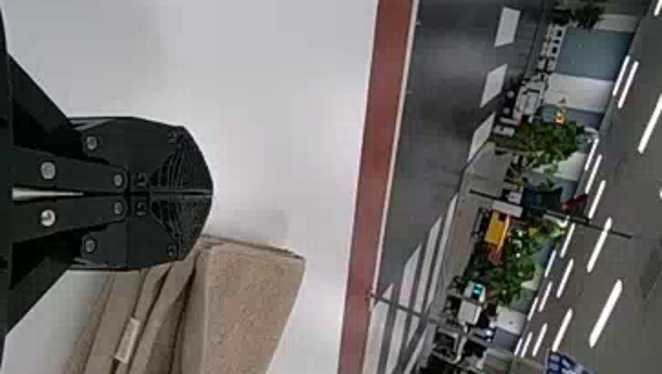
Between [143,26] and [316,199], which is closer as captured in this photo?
[143,26]

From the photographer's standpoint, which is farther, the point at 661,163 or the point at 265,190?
the point at 661,163

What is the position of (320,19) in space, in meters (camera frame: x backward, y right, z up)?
(-0.384, -0.010, 0.162)

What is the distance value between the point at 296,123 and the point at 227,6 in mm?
139

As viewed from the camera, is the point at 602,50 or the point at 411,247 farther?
the point at 602,50

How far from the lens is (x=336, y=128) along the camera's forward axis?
0.475 meters

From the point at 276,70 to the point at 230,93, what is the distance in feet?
0.185

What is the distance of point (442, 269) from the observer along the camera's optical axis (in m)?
7.086

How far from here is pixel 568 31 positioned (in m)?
11.697

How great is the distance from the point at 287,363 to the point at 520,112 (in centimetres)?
928.5

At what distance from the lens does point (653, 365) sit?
3.957 meters

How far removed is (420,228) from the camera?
4.826m

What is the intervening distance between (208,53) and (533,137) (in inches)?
364.11

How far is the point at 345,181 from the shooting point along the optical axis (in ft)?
1.767

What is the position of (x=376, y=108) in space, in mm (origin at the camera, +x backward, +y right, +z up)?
(-2757, 319, 546)

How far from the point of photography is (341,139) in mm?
495

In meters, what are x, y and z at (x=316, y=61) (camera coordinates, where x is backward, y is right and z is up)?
(-0.397, -0.014, 0.126)

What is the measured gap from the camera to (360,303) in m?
3.640

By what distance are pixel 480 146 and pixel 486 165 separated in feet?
2.808

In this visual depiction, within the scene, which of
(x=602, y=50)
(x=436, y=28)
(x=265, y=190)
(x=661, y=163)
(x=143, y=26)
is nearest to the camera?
(x=143, y=26)

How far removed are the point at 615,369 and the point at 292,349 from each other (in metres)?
6.098

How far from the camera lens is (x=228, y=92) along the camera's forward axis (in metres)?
0.310

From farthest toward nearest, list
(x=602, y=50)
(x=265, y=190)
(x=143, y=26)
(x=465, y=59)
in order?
(x=602, y=50) > (x=465, y=59) > (x=265, y=190) > (x=143, y=26)
